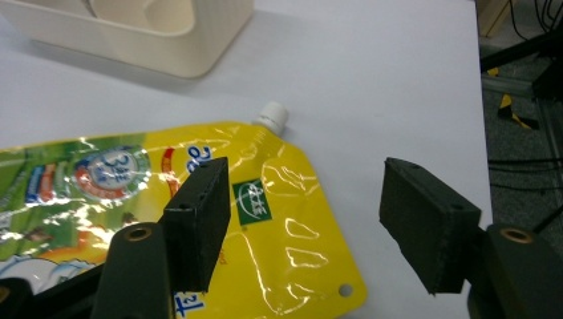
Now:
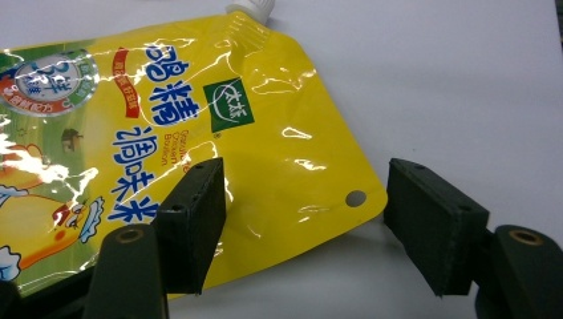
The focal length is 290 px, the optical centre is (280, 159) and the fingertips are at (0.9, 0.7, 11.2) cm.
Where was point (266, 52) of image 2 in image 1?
[280, 159]
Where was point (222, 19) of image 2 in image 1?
[247, 129]
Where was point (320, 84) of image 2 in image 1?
[320, 190]
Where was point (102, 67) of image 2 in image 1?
[154, 162]
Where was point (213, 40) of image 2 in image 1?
[240, 146]
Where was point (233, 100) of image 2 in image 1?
[254, 197]
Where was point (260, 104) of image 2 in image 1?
[276, 203]
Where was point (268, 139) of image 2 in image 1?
[282, 235]
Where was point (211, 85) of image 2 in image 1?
[238, 183]
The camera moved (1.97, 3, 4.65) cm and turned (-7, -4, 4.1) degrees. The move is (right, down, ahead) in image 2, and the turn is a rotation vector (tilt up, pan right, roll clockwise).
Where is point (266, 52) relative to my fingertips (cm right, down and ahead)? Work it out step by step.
Same point in image 1: (280, 159)
Lens distortion: small
Corrected for the turn = (280, 159) rotated by (7, 4, -4.1) degrees = (299, 123)
Disparity in y = 123 - 52 = 71 px
Pixels from centre = 123 - 159 = -36 px
Depth = (focal length * move down - pixels from centre * move ahead) / disparity = (290 * 3 - (-36) * 4.65) / 71 = (870 - (-167.4)) / 71 = 1037.4 / 71 = 14.6 cm
Right of the camera = (x - centre x) * depth / focal length = (266 - 280) * 14.6 / 290 = -0.7 cm
Down from the camera = (y - centre y) * depth / focal length = (52 - 159) * 14.6 / 290 = -5.4 cm
From the fingertips = (right, down, depth) - fingertips = (-0.7, -5.4, 14.6) - (0.9, 0.7, 11.2) = (-1.6, -6.1, 3.4) cm
Between the fingers? no
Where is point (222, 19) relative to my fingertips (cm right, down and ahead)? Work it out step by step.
Same point in image 1: (247, 129)
Lens distortion: small
Corrected for the turn = (247, 129) rotated by (7, 4, -4.1) degrees = (264, 95)
Disparity in y = 95 - 19 = 76 px
Pixels from centre = 95 - 159 = -64 px
Depth = (focal length * move down - pixels from centre * move ahead) / disparity = (290 * 3 - (-64) * 4.65) / 76 = (870 - (-297.6)) / 76 = 1167.6 / 76 = 15.4 cm
Right of the camera = (x - centre x) * depth / focal length = (222 - 280) * 15.4 / 290 = -3.1 cm
Down from the camera = (y - centre y) * depth / focal length = (19 - 159) * 15.4 / 290 = -7.4 cm
From the fingertips = (right, down, depth) - fingertips = (-3.1, -7.4, 15.4) - (0.9, 0.7, 11.2) = (-4.0, -8.1, 4.2) cm
Between the fingers? no
